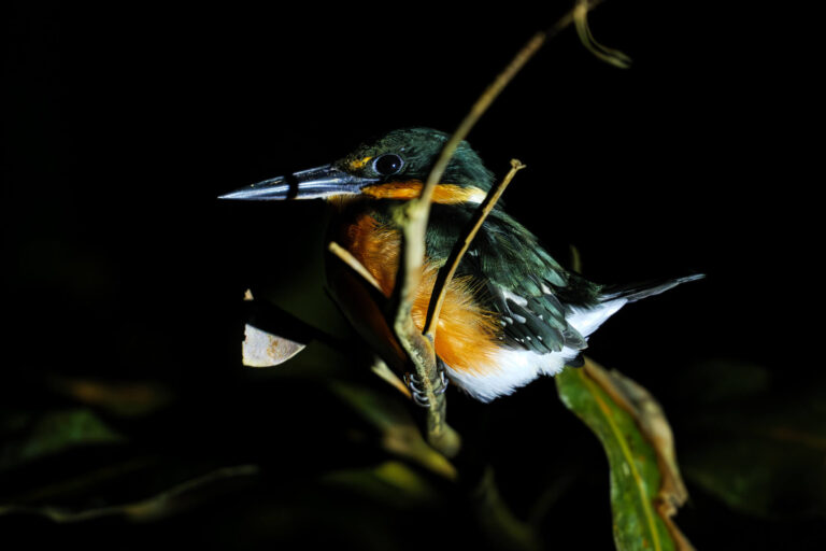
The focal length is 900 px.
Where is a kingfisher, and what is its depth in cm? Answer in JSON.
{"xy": [488, 283], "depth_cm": 19.8}
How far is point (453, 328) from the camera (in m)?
0.20
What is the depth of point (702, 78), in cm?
26.0
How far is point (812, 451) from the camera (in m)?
0.21
